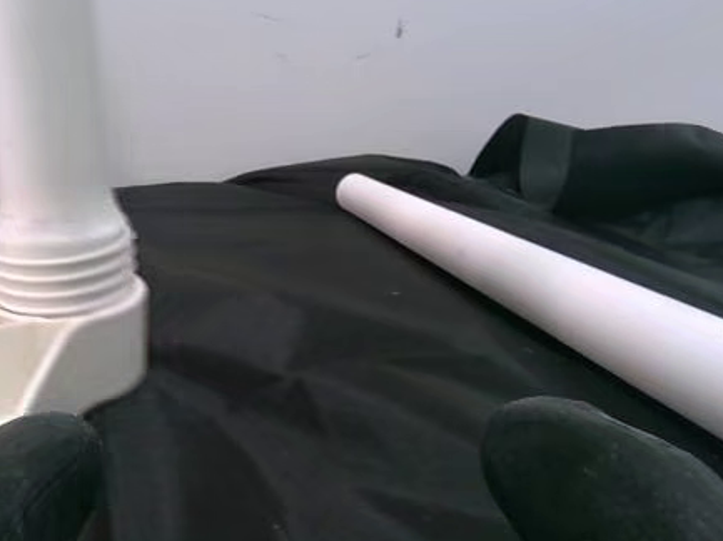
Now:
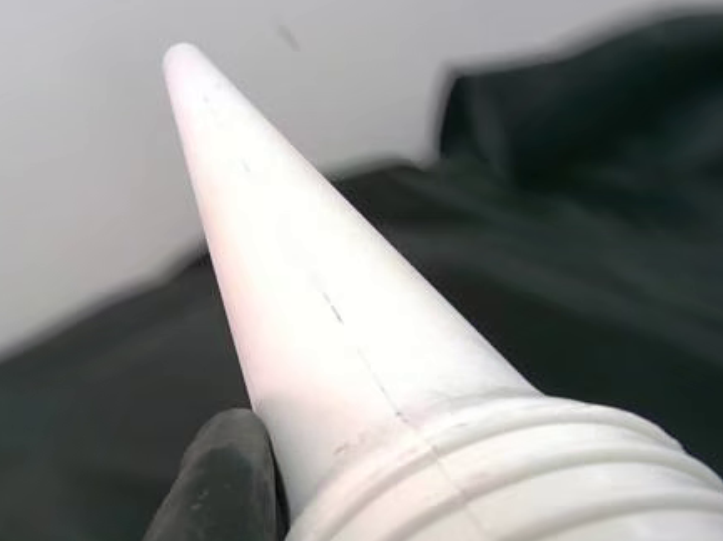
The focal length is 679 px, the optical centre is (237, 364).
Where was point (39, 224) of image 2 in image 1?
[164, 127]
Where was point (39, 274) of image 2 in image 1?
[148, 168]
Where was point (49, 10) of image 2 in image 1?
out of view
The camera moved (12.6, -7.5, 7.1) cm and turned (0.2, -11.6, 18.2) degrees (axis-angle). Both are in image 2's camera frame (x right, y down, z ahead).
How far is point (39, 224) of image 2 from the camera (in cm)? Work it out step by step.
Match in image 1: (164, 127)
Lens distortion: small
With the camera's turn undone = (164, 127) rotated by (-0.2, 11.6, -18.2) degrees = (230, 145)
Shift in x = 230 − 39 = 191 px
Pixels from centre = 230 − 237 = -7 px
Depth = (focal length × move right − pixels from centre × move ahead) ÷ shift = (679 × 12.6 − (-7) × 7.1) ÷ 191 = (8555.4 − (-49.7)) ÷ 191 = 8605.1 ÷ 191 = 45.1 cm
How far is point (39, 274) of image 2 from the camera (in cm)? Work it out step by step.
Match in image 1: (148, 168)
Lens distortion: small
With the camera's turn undone = (148, 168) rotated by (-0.2, 11.6, -18.2) degrees = (228, 189)
Shift in x = 228 − 39 = 189 px
Pixels from centre = 228 − 237 = -9 px
Depth = (focal length × move right − pixels from centre × move ahead) ÷ shift = (679 × 12.6 − (-9) × 7.1) ÷ 189 = (8555.4 − (-63.9)) ÷ 189 = 8619.3 ÷ 189 = 45.6 cm
